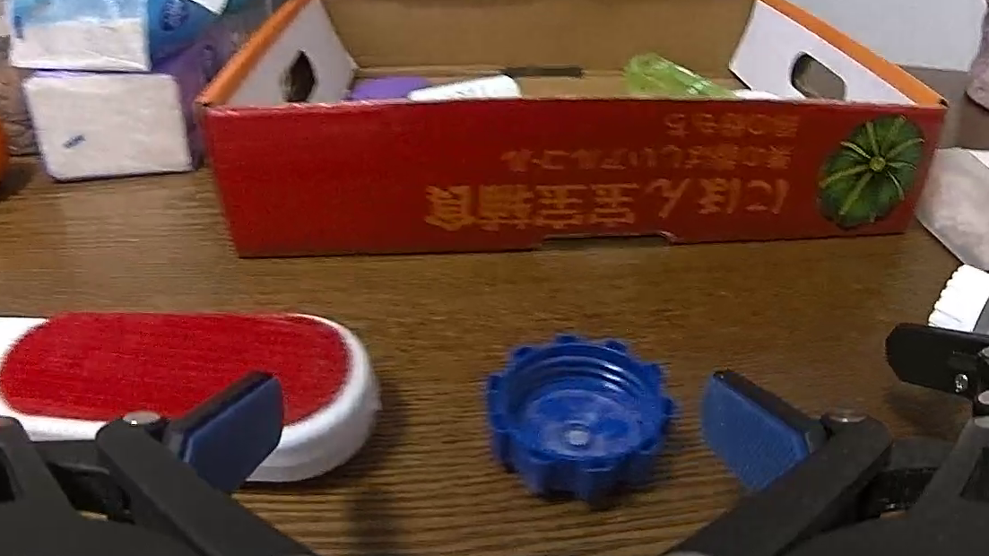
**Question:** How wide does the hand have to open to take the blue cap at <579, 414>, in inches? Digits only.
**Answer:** 2.0

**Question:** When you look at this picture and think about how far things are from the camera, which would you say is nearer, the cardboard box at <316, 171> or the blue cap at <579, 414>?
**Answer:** blue cap

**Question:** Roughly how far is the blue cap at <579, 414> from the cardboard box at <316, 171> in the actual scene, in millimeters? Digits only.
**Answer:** 136

